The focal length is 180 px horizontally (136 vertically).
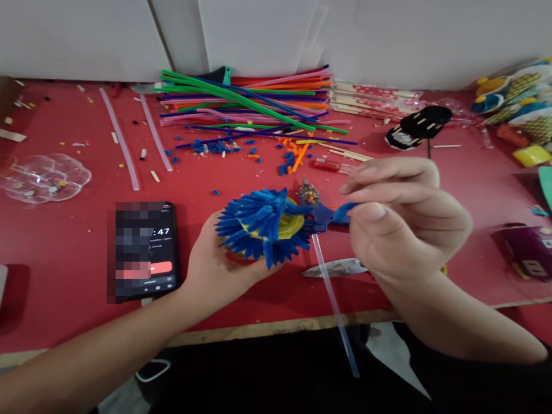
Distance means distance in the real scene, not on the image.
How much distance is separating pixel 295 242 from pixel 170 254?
17.3 centimetres

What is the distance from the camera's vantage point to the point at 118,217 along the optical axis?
0.213 meters

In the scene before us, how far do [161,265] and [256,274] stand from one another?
135 mm

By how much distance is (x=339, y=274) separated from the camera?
256 millimetres

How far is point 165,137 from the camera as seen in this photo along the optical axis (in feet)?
0.984

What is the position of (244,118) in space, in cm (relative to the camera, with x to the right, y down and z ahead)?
(-6.1, -22.2, 34.3)

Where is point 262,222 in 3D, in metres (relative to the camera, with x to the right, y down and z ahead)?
(-0.009, 0.015, 0.123)

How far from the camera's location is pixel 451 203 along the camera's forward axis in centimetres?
11.4

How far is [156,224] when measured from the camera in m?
0.228

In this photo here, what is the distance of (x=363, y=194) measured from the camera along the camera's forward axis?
10.3 centimetres

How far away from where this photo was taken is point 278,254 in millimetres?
152

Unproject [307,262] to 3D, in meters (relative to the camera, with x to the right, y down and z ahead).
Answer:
(0.044, 0.104, 0.259)

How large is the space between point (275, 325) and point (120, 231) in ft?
0.830

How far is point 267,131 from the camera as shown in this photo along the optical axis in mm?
346

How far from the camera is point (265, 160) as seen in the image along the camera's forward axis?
0.318 m
